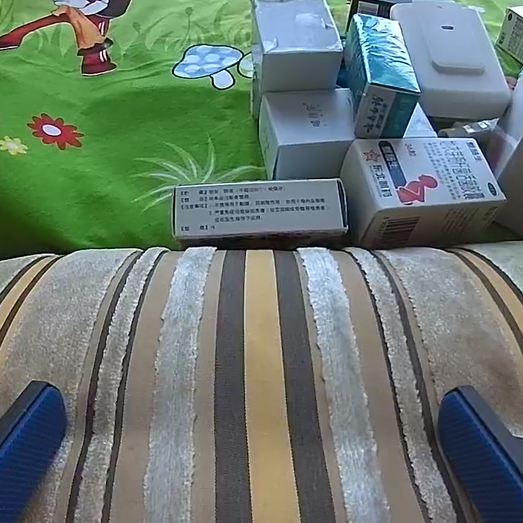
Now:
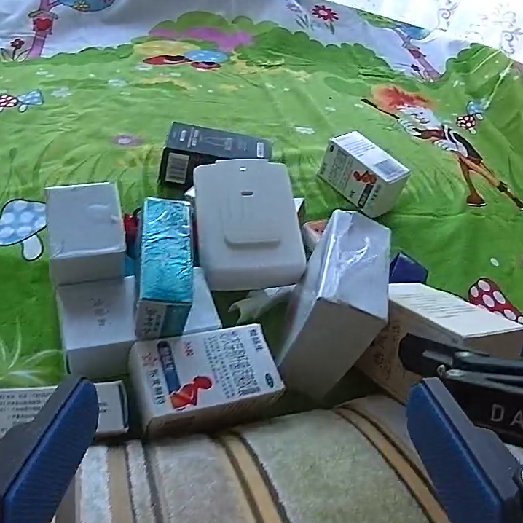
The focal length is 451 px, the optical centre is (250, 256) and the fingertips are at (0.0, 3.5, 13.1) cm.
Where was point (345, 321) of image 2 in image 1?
out of view
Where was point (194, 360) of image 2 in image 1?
[418, 160]
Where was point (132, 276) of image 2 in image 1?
[344, 87]
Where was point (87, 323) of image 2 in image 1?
[299, 124]
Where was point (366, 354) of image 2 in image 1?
out of view
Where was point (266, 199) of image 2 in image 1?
[465, 34]
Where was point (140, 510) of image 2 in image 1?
[380, 297]
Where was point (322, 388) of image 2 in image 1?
out of view
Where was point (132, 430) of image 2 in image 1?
[349, 235]
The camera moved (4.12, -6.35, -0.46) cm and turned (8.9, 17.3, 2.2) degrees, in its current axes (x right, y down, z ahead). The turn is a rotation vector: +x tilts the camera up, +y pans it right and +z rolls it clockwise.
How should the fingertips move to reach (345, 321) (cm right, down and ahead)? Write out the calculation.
In image 1: out of view, so can't triangulate
Estimated depth ≈ 20.2 cm
Right of the camera ≈ 4.4 cm
Down from the camera ≈ 3.0 cm
Offset = (right, down, depth) − fingertips = (4.4, 3.0, 20.2) − (0.0, 3.5, 13.1) = (4.4, -0.5, 7.1) cm
Between the fingers? no
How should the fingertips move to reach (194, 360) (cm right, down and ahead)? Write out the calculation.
In image 1: (418, 160)
Lens distortion: large, but it mostly cancels out here
Without the rotation = (418, 160) rotated by (-8.9, -17.3, -2.2) degrees = (270, 232)
Shift in y = 232 − 360 = -128 px
Pixels from centre = 232 − 256 = -24 px
Depth = (focal length × move down − pixels from centre × move ahead) ÷ shift = (451 × (-6.35) − (-24) × (-0.46)) ÷ (-128) = (-2863.85 − 11.04) ÷ (-128) = -2874.89 ÷ (-128) = 22.5 cm
Right of the camera = (x − centre x) × depth ÷ focal length = (194 − 250) × 22.5 ÷ 451 = -2.8 cm
Down from the camera = (y − centre y) × depth ÷ focal length = (360 − 256) × 22.5 ÷ 451 = 5.2 cm
Offset = (right, down, depth) − fingertips = (-2.8, 5.2, 22.5) − (0.0, 3.5, 13.1) = (-2.8, 1.7, 9.4) cm
Between the fingers? no
